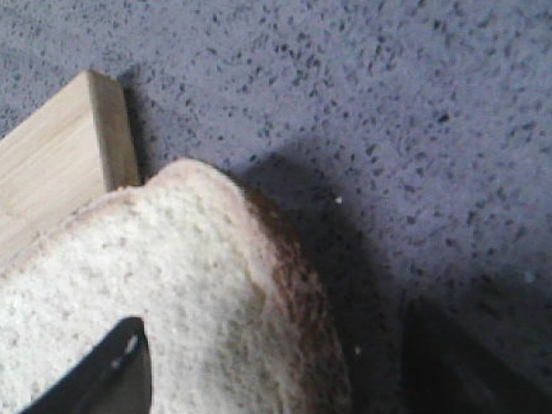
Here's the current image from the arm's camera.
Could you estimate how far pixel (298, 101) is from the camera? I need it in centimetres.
18.6 cm.
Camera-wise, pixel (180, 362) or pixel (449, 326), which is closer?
Pixel (449, 326).
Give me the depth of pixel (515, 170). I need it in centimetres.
14.4 cm.
